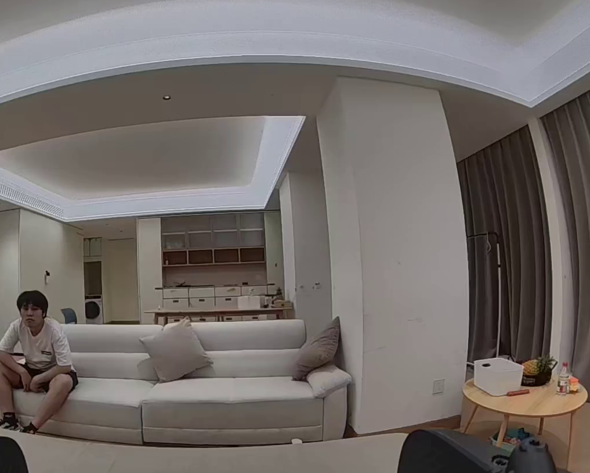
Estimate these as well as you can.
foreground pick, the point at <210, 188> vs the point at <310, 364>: The point at <310, 364>.
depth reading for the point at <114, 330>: 235 cm.
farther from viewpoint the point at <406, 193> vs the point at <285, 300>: The point at <285, 300>.
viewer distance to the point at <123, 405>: 169 cm.
